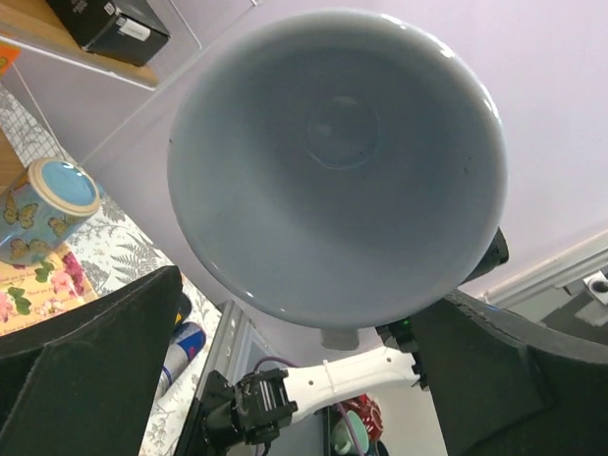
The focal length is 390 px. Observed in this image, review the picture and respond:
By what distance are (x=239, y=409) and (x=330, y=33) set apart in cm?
53.2

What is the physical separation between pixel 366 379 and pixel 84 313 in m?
0.497

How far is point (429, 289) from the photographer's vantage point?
0.315 feet

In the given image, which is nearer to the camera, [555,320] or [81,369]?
[81,369]

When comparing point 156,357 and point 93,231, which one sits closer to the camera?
point 156,357

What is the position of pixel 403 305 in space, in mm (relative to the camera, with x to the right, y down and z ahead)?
(25, 19, 98)

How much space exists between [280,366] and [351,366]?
0.361m

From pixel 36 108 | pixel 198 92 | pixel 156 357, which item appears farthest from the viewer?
pixel 36 108

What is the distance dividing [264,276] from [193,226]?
24 mm

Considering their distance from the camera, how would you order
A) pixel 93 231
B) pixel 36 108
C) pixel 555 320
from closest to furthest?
pixel 93 231 < pixel 36 108 < pixel 555 320

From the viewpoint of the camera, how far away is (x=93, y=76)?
627 mm

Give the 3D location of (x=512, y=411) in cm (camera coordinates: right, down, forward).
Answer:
(4.1, 3.6, 7.5)

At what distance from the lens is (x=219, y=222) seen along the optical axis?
105 millimetres

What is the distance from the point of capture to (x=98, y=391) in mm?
86

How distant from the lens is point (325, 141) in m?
0.124

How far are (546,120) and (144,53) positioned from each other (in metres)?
0.629

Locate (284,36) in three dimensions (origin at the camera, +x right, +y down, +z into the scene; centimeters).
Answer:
(-0.4, -3.9, 7.9)

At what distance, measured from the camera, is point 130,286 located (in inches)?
4.62

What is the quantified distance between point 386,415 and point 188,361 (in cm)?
69.7

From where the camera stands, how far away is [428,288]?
9.6 centimetres

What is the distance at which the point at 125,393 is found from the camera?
10.0 centimetres

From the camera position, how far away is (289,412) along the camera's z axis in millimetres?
503

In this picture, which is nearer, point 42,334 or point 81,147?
point 42,334
